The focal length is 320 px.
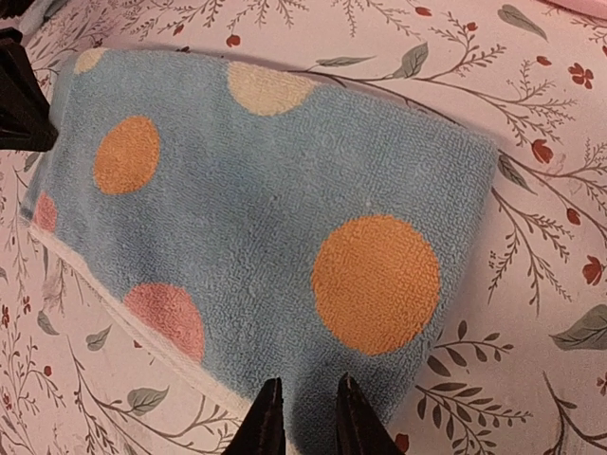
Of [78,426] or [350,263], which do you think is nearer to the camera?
[350,263]

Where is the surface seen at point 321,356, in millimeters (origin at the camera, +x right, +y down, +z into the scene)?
(6, 45, 104)

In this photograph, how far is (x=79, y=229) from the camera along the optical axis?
14.8 centimetres

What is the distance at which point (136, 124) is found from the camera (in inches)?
5.77

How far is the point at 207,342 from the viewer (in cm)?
11.6

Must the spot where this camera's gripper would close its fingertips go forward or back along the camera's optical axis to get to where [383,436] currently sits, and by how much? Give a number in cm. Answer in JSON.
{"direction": "back", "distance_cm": 3.4}

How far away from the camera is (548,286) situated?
0.100 m

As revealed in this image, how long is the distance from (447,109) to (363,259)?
7.9cm

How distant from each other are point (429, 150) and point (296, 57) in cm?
9.3

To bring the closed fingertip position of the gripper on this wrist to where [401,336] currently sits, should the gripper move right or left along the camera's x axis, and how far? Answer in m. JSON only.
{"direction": "right", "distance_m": 0.030}

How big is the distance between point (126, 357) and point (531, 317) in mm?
187

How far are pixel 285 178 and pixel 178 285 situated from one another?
0.062 metres

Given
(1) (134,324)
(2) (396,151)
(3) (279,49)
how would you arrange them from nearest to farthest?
(2) (396,151) → (1) (134,324) → (3) (279,49)

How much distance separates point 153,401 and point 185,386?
24mm

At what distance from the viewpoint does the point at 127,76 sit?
146mm

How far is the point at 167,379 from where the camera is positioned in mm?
132

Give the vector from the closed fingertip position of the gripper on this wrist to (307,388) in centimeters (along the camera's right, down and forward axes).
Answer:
(0.0, 0.4, 1.0)

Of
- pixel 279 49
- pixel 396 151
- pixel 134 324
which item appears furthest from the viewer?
pixel 279 49

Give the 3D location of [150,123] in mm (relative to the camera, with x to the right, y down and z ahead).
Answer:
(-78, -51, 145)

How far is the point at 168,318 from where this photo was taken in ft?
0.401

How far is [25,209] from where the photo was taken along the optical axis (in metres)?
0.167

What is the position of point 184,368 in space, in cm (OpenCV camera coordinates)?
(-4.9, 5.9, 11.7)

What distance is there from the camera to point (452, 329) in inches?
4.24

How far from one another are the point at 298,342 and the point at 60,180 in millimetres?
172

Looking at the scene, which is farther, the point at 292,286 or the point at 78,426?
the point at 78,426

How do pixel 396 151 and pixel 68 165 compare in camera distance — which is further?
pixel 68 165

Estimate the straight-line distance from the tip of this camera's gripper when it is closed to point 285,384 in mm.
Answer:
16
